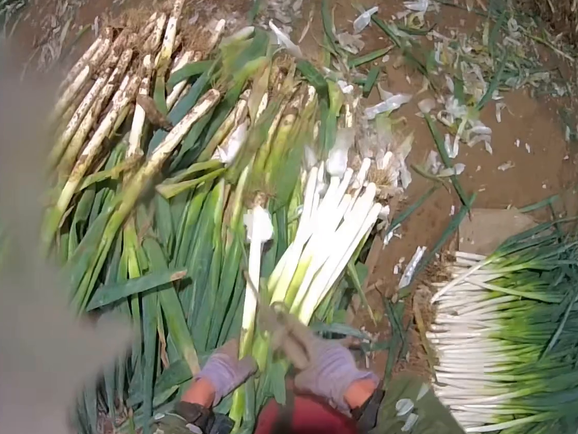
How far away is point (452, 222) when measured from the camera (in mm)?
1210

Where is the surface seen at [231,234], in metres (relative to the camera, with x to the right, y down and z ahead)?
(-0.115, 0.034, 0.634)

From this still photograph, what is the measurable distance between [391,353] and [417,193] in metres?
0.656

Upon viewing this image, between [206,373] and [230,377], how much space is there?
0.036 meters

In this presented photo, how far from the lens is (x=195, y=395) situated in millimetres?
374

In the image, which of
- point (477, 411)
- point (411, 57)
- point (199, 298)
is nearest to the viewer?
point (199, 298)

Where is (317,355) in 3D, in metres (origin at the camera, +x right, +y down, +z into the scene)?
(0.041, 0.198, 0.426)

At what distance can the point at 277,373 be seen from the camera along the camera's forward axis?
0.510m

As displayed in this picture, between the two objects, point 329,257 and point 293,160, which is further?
point 293,160

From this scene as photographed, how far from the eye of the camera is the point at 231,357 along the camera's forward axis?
1.469 feet

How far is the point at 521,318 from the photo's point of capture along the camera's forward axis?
990mm

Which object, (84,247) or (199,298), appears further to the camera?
(199,298)

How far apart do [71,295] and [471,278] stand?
132.0 cm

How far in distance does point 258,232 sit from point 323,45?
38.49 inches

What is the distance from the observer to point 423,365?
3.385ft

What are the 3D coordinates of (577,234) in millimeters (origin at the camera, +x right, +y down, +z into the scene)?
(1562, 29, 1190)

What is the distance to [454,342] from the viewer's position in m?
1.031

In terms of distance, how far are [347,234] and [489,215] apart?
94.1 cm

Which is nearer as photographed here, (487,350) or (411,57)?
(487,350)

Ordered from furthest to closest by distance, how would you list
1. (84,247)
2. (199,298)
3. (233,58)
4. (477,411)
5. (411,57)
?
(411,57) → (477,411) → (233,58) → (199,298) → (84,247)

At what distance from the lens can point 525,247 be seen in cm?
117.1

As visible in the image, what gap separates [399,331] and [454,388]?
33.1 cm

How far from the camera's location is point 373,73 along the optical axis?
1.197 m
